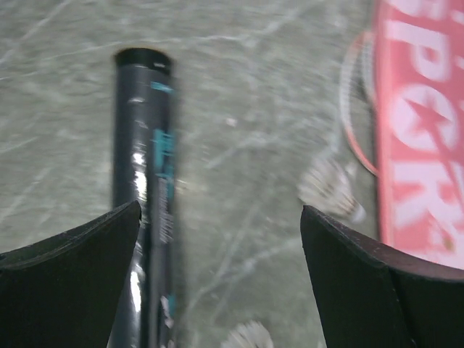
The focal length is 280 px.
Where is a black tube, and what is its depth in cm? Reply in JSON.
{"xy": [143, 137], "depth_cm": 28.7}
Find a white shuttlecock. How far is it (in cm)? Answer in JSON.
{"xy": [251, 335], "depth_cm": 33.8}
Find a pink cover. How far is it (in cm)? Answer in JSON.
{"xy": [419, 32], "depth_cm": 39.1}
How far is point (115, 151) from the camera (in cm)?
29.2
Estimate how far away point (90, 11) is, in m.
0.362
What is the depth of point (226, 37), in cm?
38.7
